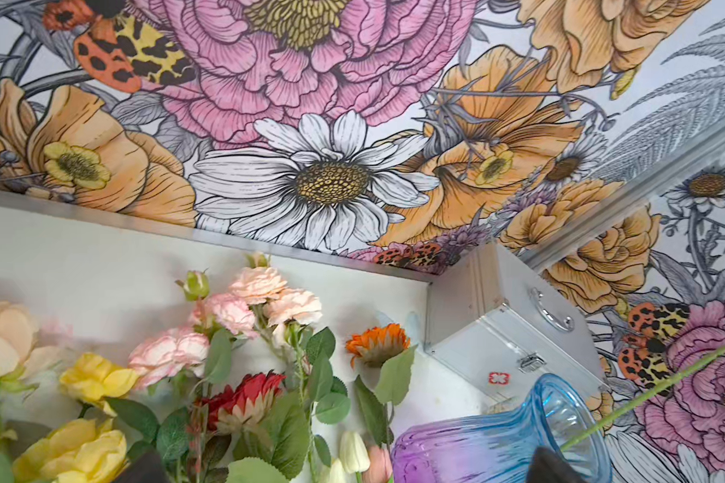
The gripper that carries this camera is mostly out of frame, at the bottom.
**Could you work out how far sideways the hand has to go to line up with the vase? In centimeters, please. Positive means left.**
-11.8

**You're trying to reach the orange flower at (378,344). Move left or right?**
right

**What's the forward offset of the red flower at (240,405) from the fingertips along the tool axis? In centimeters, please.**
18.2

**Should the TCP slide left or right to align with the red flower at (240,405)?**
left

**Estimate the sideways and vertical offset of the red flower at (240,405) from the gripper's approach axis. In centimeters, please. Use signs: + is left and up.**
10.1, -17.0

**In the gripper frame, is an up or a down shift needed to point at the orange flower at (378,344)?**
down

